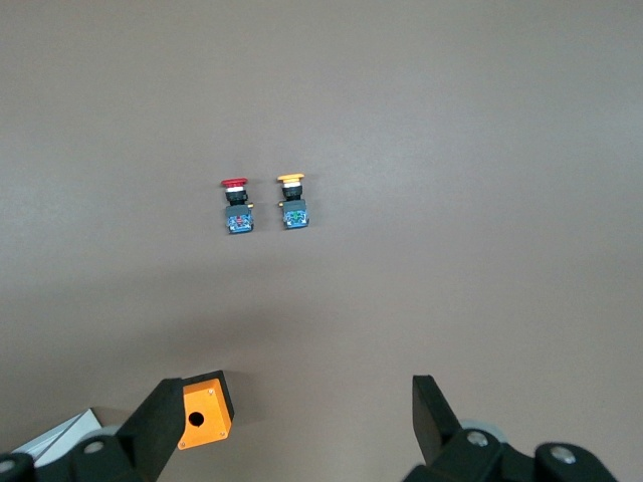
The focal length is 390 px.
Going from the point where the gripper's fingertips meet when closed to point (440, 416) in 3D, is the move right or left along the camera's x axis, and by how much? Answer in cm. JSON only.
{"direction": "right", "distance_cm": 4.6}

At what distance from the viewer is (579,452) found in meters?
0.094

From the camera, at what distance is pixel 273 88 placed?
0.570 metres

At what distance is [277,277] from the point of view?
0.596 meters

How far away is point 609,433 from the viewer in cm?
64.9

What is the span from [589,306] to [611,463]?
27.7cm

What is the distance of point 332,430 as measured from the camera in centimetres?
62.4

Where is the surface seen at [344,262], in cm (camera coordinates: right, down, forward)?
(3.1, 3.1, 60.0)

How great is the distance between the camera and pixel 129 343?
594mm

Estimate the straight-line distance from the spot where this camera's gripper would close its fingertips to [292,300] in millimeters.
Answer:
440

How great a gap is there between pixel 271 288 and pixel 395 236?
206mm

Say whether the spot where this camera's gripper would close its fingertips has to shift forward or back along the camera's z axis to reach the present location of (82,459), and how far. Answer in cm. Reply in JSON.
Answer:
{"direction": "back", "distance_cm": 6.5}

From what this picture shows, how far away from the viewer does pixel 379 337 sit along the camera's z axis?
61.4 cm

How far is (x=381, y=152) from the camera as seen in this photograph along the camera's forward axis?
23.11 inches

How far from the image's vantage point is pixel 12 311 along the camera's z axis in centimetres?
58.0

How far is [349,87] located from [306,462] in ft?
1.946

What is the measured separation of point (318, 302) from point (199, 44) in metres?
0.419

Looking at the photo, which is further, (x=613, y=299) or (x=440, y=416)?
(x=613, y=299)

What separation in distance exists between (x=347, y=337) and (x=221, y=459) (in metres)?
0.283

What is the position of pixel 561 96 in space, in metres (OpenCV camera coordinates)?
(0.365, -0.224, 0.592)

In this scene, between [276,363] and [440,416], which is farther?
[276,363]

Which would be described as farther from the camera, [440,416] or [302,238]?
[302,238]

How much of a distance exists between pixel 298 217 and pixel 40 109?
40.4 cm

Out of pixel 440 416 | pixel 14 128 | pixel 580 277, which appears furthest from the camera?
pixel 580 277

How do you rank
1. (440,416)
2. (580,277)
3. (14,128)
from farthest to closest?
(580,277)
(14,128)
(440,416)

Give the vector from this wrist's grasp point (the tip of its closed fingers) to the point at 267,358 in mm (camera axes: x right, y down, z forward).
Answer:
(-77, 122, 444)

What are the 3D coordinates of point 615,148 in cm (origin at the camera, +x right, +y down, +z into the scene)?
(45.7, -14.8, 60.4)
